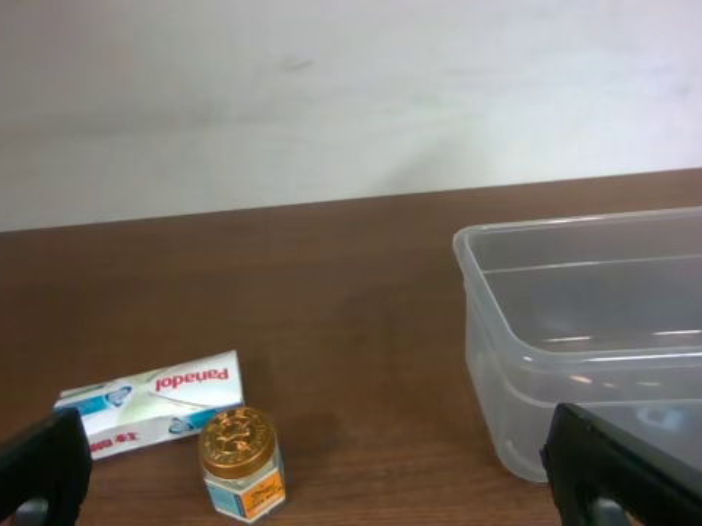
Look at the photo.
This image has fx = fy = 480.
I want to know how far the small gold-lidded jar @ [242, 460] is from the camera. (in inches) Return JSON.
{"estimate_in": 9.1}

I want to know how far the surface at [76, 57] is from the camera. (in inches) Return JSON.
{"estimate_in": 20.8}

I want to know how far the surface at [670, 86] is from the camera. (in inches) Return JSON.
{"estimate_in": 22.9}

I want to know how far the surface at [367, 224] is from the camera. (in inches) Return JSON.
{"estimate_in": 22.1}

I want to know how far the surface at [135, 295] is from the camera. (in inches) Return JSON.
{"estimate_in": 18.2}

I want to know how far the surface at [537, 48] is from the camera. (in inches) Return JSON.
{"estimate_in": 21.7}

